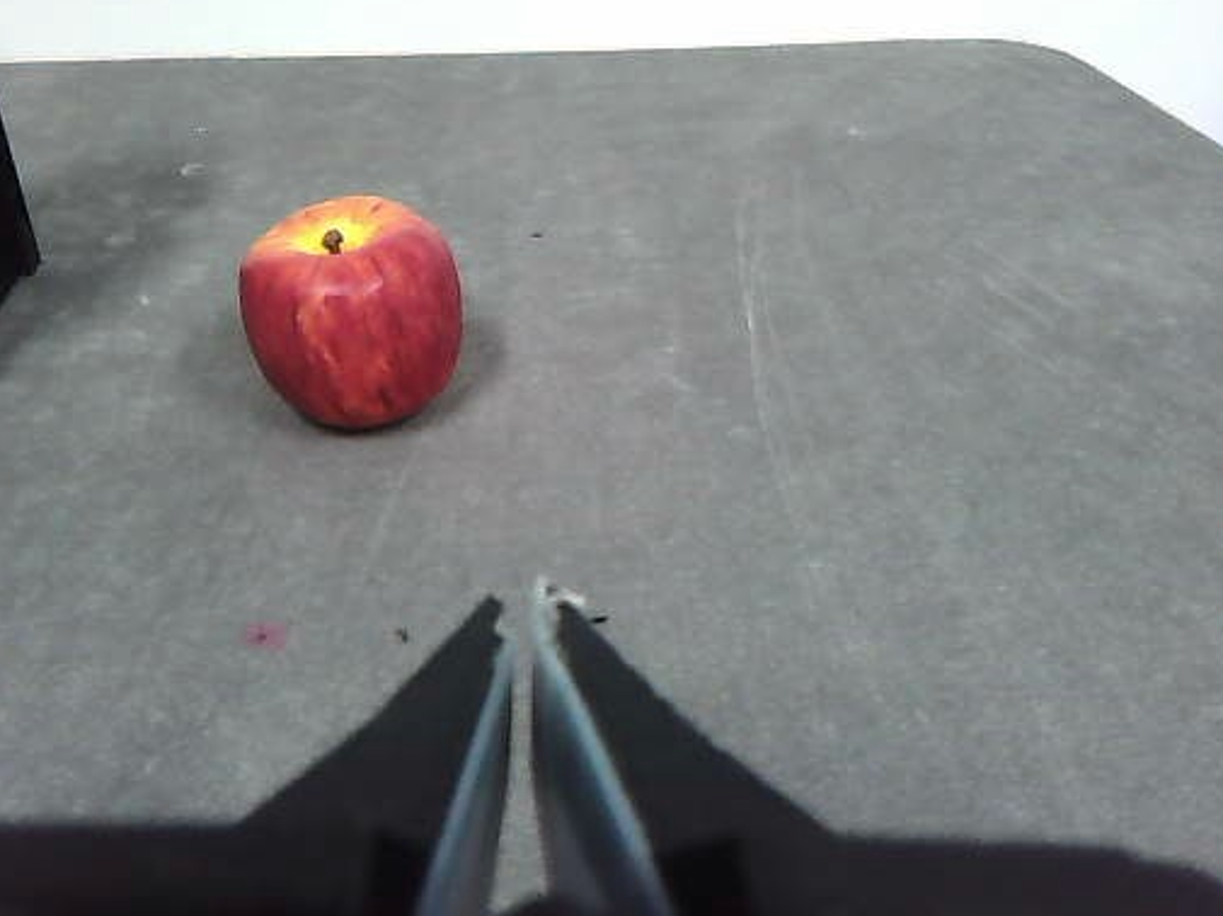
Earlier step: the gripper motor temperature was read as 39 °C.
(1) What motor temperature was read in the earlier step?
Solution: The gripper motor temperature was 39 °C.
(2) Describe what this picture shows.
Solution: A red and yellow apple sits on a worn grey surface in front of a gripper with dark fingers.
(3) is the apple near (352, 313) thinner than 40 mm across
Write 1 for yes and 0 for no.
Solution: 0
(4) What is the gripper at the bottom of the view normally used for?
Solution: Grasping and holding objects
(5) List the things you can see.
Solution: There is an apple, a grey surface, the gripper's fingers and part of a black object at the left edge.
